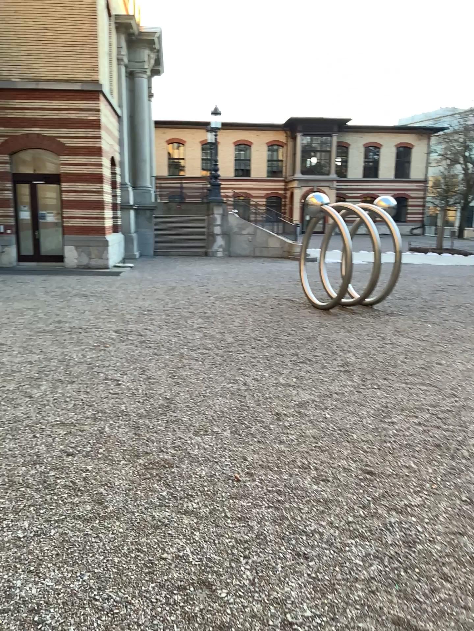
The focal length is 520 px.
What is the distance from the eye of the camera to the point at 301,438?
13.0 feet

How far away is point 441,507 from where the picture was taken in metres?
3.07

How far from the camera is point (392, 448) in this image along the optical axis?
151 inches

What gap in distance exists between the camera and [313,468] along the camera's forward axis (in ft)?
11.5

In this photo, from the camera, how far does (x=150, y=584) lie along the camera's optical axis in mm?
2377

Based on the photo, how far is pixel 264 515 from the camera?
2941 mm

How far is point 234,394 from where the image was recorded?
190 inches

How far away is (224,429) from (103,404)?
44.7 inches

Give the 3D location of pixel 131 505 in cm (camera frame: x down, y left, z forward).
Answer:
(113, 60, 299)

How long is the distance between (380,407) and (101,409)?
2.43m

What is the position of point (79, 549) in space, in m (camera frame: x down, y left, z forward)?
(1.20, 0.78, 2.59)

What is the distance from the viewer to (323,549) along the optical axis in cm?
266

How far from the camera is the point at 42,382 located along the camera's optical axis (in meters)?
4.96

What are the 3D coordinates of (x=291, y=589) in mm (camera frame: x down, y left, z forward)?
(1279, -252, 2385)

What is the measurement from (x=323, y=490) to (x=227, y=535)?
2.50ft

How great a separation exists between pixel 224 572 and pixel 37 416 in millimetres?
2346

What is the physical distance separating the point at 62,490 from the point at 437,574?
2096 mm
